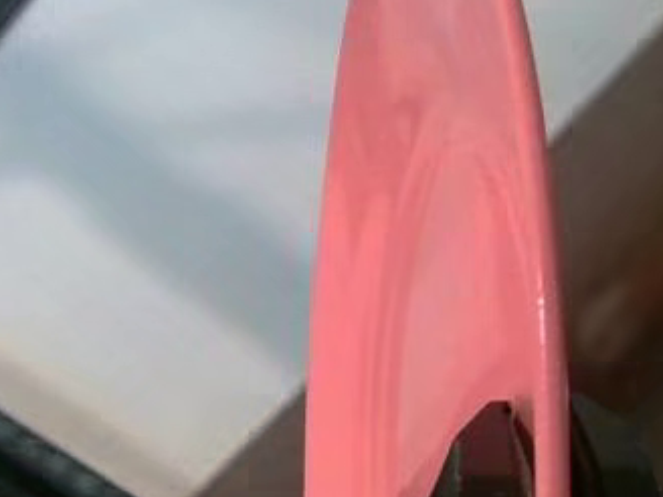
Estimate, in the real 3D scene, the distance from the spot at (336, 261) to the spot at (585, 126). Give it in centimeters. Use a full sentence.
From the spot at (336, 261) to the spot at (585, 126) it is 26.3cm.
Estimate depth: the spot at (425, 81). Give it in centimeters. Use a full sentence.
In camera coordinates, the spot at (425, 81) has a depth of 17.3cm.
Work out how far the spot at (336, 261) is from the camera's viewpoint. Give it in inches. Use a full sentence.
In camera coordinates, the spot at (336, 261) has a depth of 8.7in.
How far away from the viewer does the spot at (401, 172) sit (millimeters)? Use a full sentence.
From where the picture was taken, the spot at (401, 172) is about 192mm away.
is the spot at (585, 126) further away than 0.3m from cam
yep
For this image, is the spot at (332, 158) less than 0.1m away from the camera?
nope
